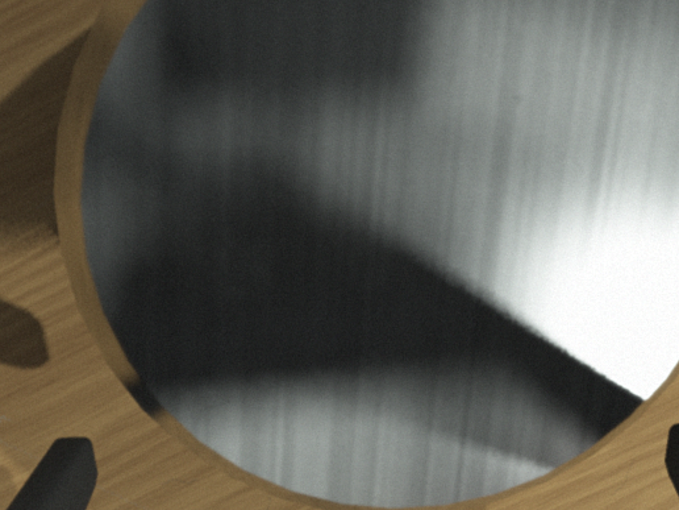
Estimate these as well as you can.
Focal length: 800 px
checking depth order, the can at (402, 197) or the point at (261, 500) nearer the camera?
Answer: the can at (402, 197)
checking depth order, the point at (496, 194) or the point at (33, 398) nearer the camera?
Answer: the point at (496, 194)
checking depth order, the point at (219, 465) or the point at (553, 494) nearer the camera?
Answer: the point at (219, 465)
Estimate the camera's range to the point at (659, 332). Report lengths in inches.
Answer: 3.9 in
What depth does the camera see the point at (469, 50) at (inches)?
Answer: 3.5 in
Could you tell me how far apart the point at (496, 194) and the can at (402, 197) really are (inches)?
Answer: 0.4 in
